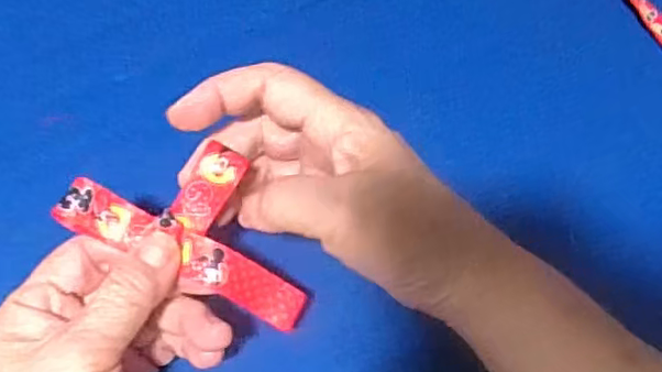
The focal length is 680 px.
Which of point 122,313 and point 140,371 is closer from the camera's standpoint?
point 122,313

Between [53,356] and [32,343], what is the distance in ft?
0.058

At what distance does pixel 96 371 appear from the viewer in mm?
264

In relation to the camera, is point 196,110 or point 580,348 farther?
point 196,110

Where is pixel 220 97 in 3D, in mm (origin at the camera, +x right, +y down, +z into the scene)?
(-49, -40, 302)

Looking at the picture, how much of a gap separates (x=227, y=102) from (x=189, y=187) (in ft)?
0.136

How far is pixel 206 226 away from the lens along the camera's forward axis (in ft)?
1.011

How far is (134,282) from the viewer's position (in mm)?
282

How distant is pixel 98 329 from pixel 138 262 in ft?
0.114

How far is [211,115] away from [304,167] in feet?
0.172

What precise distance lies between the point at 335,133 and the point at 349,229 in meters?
0.050

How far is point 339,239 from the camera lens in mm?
263

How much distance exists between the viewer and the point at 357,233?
0.262 m

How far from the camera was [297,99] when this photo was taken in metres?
0.297

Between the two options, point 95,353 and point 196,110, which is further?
point 196,110

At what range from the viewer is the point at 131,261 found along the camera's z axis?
294 mm

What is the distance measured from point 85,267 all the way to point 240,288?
0.230 ft

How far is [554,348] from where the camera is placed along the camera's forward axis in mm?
266

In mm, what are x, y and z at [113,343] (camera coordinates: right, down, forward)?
(-87, 63, 272)

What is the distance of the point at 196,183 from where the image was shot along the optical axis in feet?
0.989

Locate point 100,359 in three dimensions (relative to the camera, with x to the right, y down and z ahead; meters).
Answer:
(-0.091, 0.068, 0.266)
